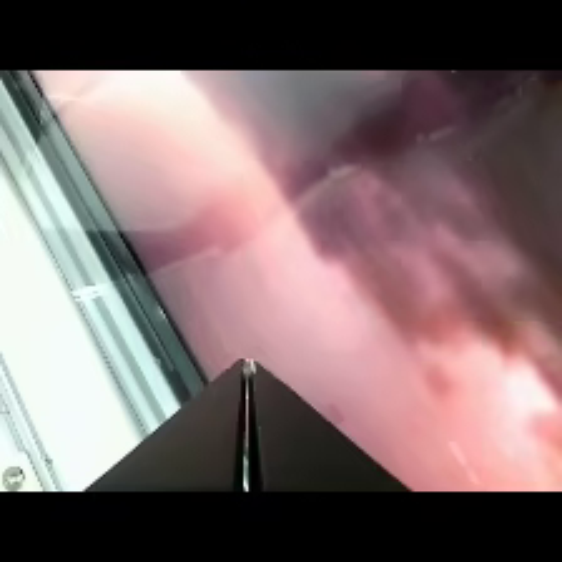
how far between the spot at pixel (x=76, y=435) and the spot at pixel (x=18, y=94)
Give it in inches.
13.2
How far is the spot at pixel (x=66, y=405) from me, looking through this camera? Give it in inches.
19.2
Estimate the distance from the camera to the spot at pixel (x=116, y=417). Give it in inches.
18.4
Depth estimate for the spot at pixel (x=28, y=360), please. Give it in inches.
20.0
